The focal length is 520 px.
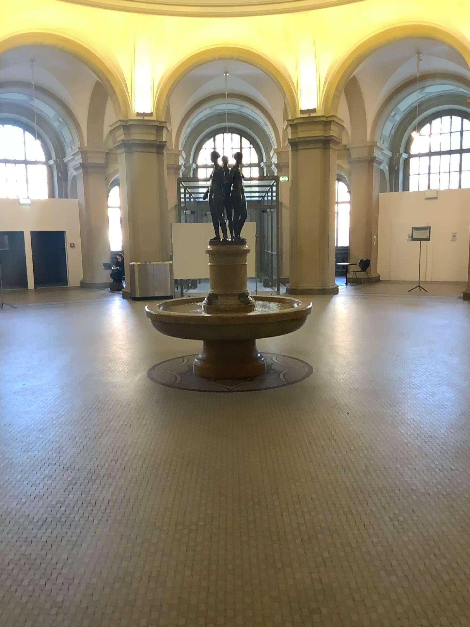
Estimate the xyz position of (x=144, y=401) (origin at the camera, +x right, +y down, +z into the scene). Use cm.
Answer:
(-86, 91, 498)

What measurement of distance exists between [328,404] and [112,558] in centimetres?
270

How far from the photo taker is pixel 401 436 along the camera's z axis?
13.2 ft

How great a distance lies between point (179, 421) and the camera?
4457 millimetres

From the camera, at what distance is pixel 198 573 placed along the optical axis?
7.96ft

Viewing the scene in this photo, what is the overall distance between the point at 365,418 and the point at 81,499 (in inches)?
94.3

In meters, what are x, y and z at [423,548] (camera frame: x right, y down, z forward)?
(0.94, 1.20, 2.59)

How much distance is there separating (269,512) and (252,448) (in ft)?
3.02

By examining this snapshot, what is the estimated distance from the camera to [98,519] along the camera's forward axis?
2.92 m

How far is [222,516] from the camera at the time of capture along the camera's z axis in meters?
2.91

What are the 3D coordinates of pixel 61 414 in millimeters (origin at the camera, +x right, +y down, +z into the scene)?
(-1539, 956, 4633)

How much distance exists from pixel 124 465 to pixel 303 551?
1501mm

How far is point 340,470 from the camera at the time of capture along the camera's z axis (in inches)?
137

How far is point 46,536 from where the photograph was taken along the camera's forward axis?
276 cm

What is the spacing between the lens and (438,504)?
302cm

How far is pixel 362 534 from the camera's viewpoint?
8.94 feet
